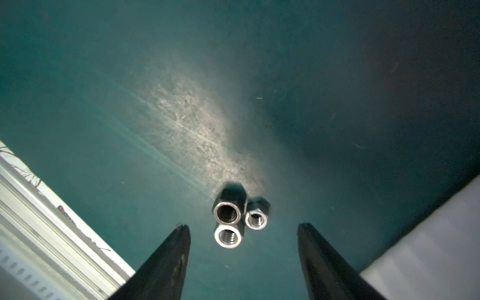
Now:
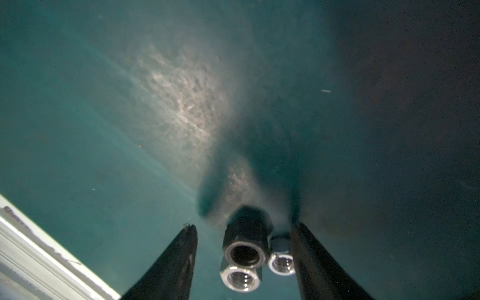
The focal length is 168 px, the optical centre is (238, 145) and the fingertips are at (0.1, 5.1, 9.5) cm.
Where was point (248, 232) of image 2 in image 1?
[228, 197]
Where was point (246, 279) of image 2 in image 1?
[232, 236]
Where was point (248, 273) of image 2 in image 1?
[232, 230]
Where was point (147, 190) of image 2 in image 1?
[159, 177]
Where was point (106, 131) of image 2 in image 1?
[132, 138]
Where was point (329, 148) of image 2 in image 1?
[270, 133]
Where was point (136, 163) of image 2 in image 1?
[151, 159]
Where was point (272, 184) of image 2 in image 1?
[240, 162]
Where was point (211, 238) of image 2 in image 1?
[205, 211]
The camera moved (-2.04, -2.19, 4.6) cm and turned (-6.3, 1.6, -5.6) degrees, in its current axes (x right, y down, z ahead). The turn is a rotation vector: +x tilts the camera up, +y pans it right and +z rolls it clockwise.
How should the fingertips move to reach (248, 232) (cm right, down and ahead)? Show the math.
Same point in image 1: (228, 197)
Lens distortion: small
Corrected for the turn = (228, 197) rotated by (6.3, -1.6, 5.6) degrees = (220, 176)
Shift in y = 176 − 232 = -56 px
Pixels from centre = 176 − 145 = 31 px
Depth = (focal length × move down − pixels from centre × move ahead) ÷ shift = (168 × (-2.19) − 31 × 4.6) ÷ (-56) = (-367.92 − 142.6) ÷ (-56) = -510.52 ÷ (-56) = 9.1 cm
Right of the camera ≈ 0.5 cm
Down from the camera ≈ 4.4 cm
Offset = (right, down, depth) − fingertips = (0.5, 4.4, 9.1) − (0.1, 5.1, 9.5) = (0.4, -0.7, -0.4) cm
Would the fingertips close on that exact spot? yes
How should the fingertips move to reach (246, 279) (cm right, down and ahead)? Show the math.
Same point in image 1: (232, 236)
Lens distortion: small
Corrected for the turn = (232, 236) rotated by (6.3, -1.6, 5.6) degrees = (220, 212)
Shift in y = 212 − 279 = -67 px
Pixels from centre = 212 − 145 = 67 px
Depth = (focal length × move down − pixels from centre × move ahead) ÷ shift = (168 × (-2.19) − 67 × 4.6) ÷ (-67) = (-367.92 − 308.2) ÷ (-67) = -676.12 ÷ (-67) = 10.1 cm
Right of the camera ≈ 0.5 cm
Down from the camera ≈ 7.5 cm
Offset = (right, down, depth) − fingertips = (0.5, 7.5, 10.1) − (0.1, 5.1, 9.5) = (0.4, 2.4, 0.6) cm
Would the fingertips close on that exact spot? no
